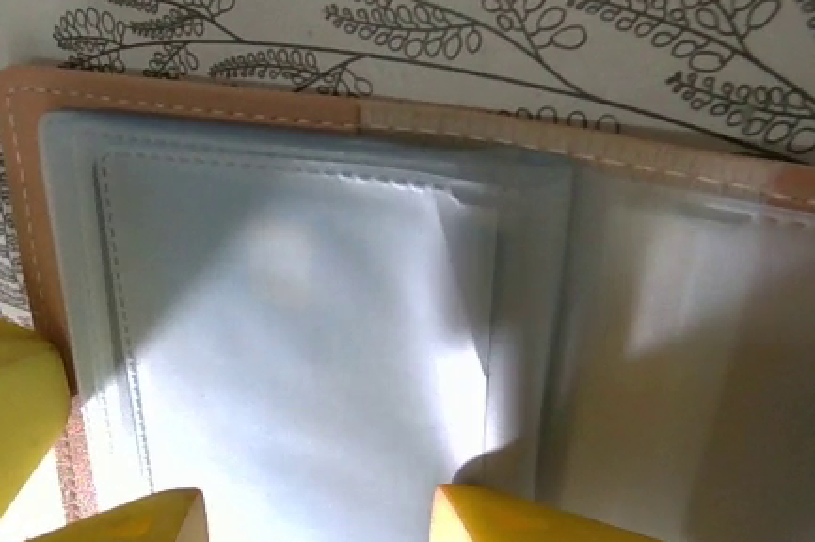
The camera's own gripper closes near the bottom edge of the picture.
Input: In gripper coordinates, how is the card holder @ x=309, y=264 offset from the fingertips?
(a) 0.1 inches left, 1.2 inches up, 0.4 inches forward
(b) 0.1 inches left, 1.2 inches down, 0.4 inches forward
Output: a
